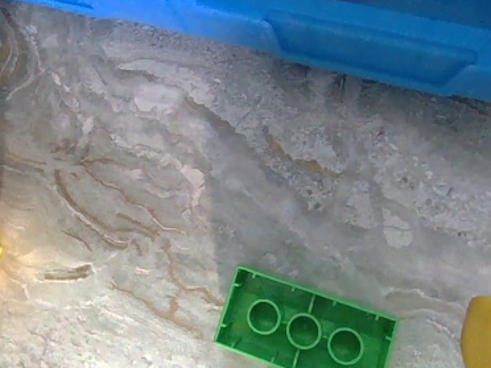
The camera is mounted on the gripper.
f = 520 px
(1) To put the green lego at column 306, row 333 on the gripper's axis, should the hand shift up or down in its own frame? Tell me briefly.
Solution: It's down.
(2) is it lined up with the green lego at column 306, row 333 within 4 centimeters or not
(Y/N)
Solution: N
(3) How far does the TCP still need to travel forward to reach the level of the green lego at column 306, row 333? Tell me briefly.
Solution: Approx. 7.9 centimeters.
